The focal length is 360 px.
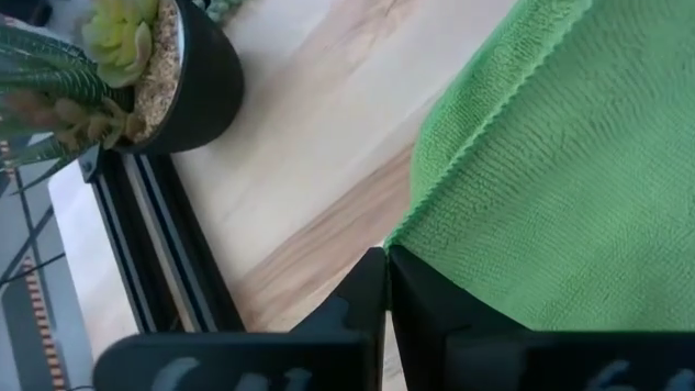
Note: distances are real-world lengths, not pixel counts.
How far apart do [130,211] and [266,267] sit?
0.141 m

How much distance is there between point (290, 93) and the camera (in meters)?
0.226

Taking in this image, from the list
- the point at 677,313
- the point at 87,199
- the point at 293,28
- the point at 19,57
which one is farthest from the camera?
the point at 87,199

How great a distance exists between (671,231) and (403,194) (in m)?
0.106

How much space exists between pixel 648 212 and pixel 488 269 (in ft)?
0.198

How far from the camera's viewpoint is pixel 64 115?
182 millimetres

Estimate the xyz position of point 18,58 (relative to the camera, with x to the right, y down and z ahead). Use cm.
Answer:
(-16.5, -6.8, 18.0)

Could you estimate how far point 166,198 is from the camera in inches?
10.07

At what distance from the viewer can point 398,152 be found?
0.612 ft

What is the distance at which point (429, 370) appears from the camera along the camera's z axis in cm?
6.6

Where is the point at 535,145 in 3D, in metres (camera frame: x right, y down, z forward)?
(0.068, -0.018, 0.127)

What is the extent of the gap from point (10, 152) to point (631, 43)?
0.277 metres

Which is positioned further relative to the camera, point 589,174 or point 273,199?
point 273,199

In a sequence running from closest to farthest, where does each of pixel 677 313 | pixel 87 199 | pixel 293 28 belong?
1. pixel 677 313
2. pixel 293 28
3. pixel 87 199

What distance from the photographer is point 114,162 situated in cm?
29.8

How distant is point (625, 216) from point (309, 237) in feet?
0.495

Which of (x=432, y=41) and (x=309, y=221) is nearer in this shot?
(x=432, y=41)

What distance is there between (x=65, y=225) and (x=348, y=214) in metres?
0.335

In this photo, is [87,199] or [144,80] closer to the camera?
[144,80]

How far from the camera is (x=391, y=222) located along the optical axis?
186 mm

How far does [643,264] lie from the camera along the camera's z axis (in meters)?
0.128

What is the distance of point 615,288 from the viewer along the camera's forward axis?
13.3 centimetres

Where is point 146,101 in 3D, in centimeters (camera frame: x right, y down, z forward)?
(-11.3, -5.3, 20.0)
